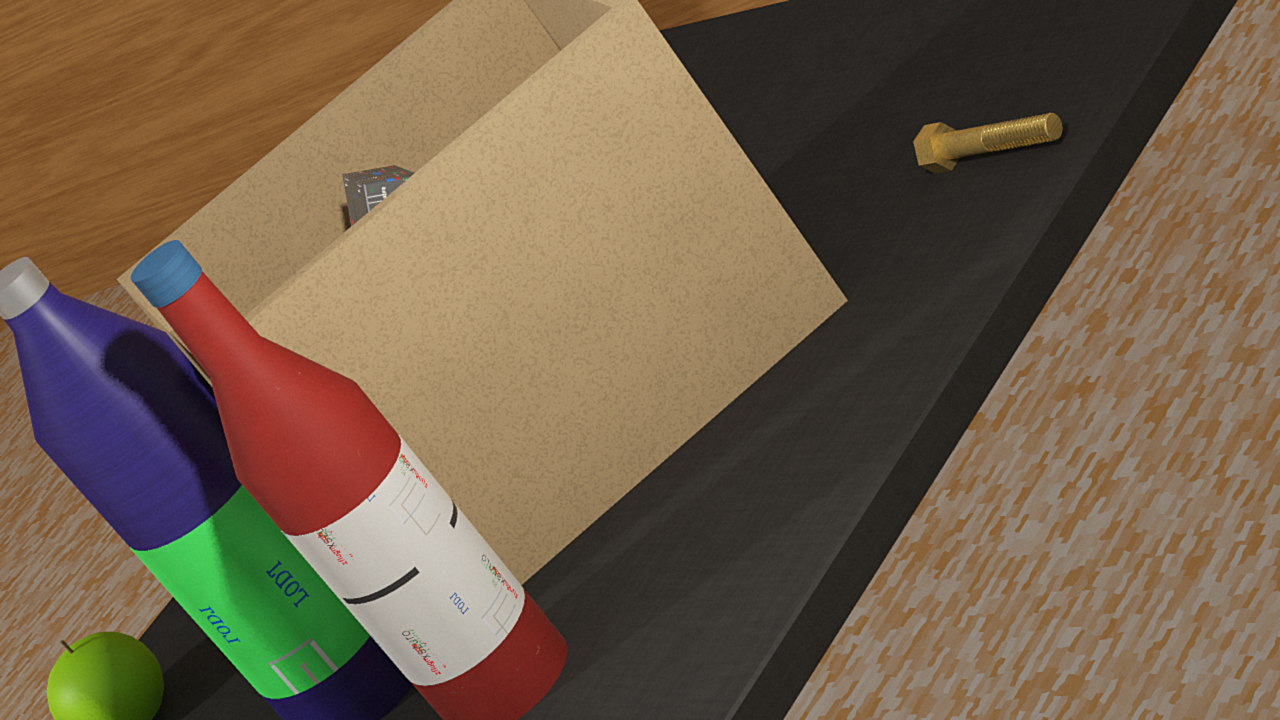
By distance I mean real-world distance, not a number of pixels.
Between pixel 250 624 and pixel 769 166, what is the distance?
19.19 inches

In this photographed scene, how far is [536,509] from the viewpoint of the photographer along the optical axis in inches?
61.96

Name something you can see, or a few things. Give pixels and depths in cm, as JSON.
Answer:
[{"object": "bottle", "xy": [187, 501], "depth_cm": 148.4}]

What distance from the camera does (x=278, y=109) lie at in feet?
15.992

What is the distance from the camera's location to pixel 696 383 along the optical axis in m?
1.593

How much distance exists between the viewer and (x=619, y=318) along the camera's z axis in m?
1.565

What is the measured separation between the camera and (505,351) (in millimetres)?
1544

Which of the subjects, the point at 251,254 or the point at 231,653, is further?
the point at 251,254

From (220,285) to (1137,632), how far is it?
1368 millimetres

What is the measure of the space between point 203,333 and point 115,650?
367 mm

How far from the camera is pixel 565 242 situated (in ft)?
5.059

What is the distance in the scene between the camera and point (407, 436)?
1534 millimetres

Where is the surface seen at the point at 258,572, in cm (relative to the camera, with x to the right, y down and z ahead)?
(-20.1, 11.2, 150.9)

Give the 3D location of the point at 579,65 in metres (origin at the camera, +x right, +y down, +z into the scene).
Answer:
(-0.032, -0.156, 1.520)

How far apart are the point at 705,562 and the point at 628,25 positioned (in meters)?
0.289

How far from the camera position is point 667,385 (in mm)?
1586

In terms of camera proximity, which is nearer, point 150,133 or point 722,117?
point 722,117

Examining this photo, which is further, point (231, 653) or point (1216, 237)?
point (1216, 237)
